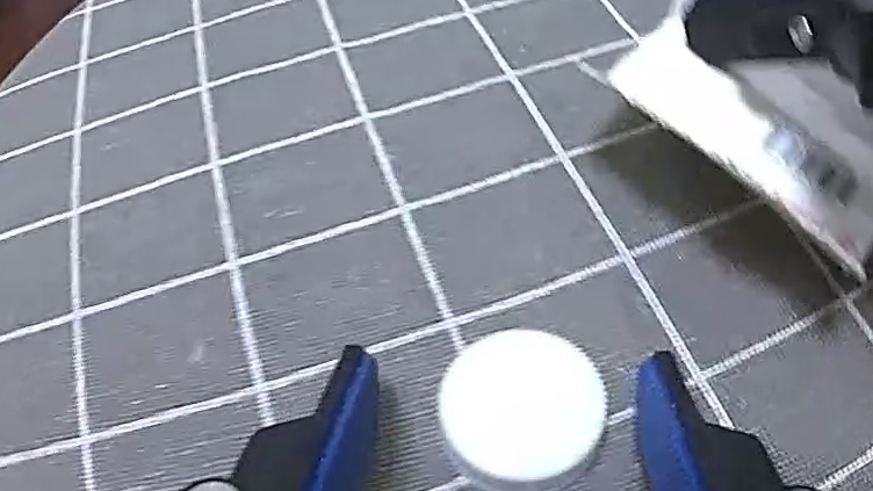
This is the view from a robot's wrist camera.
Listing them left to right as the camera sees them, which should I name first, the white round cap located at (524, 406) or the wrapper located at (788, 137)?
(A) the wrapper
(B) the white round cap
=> (B)
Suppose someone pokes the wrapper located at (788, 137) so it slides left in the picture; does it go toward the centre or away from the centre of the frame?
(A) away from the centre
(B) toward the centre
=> (B)
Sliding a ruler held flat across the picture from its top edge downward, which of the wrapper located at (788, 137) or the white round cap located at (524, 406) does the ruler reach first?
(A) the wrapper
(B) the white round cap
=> (A)
